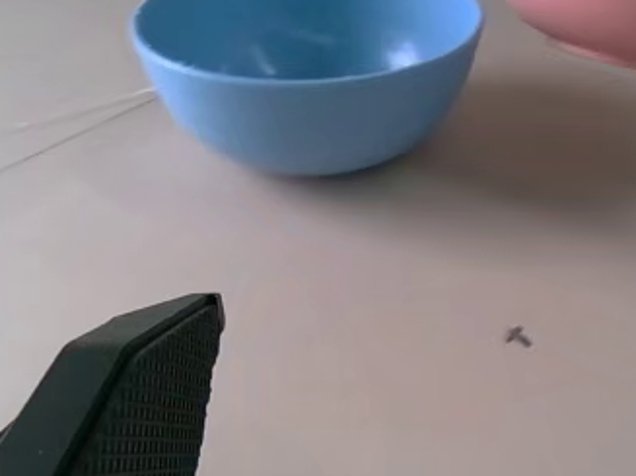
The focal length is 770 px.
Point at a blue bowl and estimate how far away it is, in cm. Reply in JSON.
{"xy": [316, 63], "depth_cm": 38.1}
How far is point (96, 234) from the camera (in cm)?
29.0
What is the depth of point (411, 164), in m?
0.326
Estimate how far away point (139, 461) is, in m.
0.074
